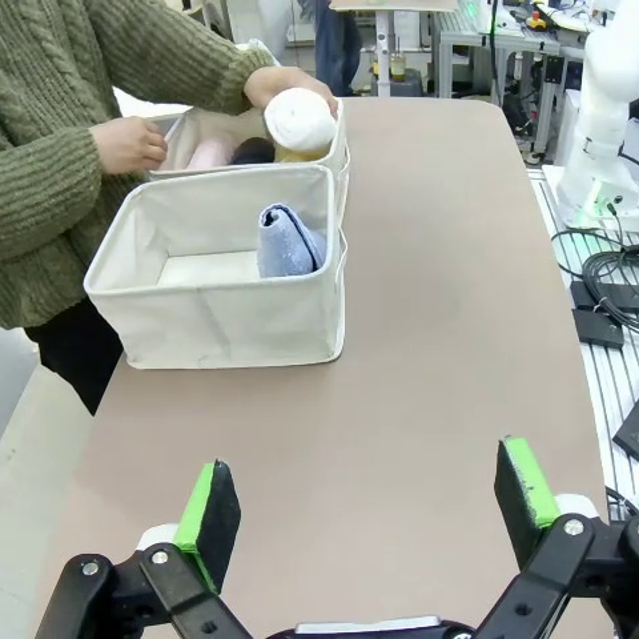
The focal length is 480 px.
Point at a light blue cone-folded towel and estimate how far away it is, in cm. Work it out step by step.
Pixel: (289, 238)
Opposite edges: (292, 209), (292, 276)
Size in the image = 276 − 209 = 67 px
Real size ≈ 6.9 cm
Distance from the camera = focal length × real size / size in the image = 480 × 6.9 / 67 = 49.4 cm
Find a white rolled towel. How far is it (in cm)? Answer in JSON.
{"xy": [300, 121], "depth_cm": 63.5}
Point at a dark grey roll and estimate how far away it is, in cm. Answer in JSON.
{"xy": [248, 148], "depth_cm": 79.0}
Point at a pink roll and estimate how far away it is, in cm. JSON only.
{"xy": [211, 153], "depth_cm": 78.2}
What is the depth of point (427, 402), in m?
0.53
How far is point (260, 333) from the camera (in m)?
0.54
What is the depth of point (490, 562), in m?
0.41
